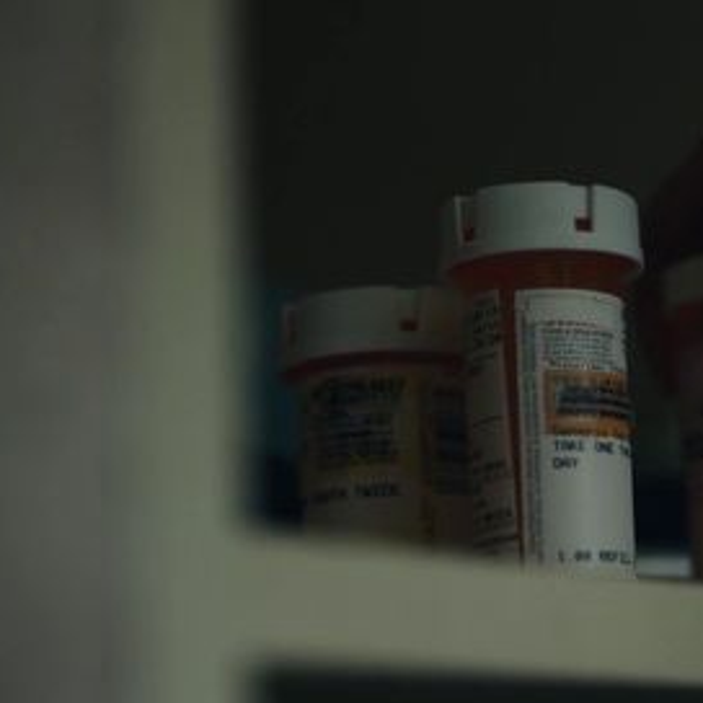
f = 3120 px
Size-wise, of the small pill bottle at pixel (546,368) and the white child-proof cap at pixel (538,220), the bigger one is the small pill bottle.
